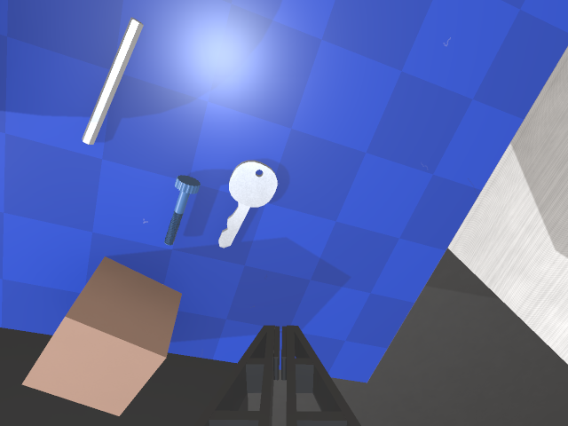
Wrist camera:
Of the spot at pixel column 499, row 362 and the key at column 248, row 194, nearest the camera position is the key at column 248, row 194.
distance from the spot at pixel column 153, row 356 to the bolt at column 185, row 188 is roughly 0.082 metres
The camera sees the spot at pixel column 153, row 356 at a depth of 0.166 metres.
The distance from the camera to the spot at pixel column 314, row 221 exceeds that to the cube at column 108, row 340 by 0.041 metres.
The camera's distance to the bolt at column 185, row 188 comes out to 0.171 metres.
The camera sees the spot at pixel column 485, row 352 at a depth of 1.423 metres.
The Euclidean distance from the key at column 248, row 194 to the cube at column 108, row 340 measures 0.095 metres.
